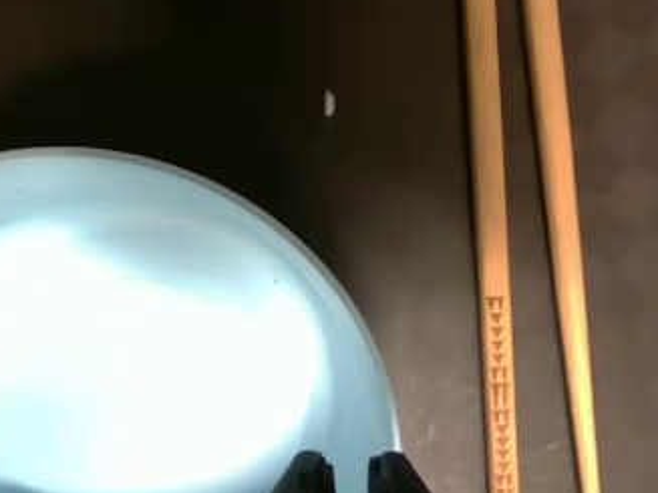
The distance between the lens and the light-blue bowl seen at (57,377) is 0.160 metres.
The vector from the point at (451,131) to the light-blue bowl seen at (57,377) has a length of 0.114 metres.
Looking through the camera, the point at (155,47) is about 0.157 metres away.
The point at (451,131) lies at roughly 0.159 metres from the camera.
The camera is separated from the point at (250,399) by 0.163 metres.
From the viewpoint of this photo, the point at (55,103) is 0.158 metres away.
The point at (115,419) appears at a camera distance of 0.163 metres.
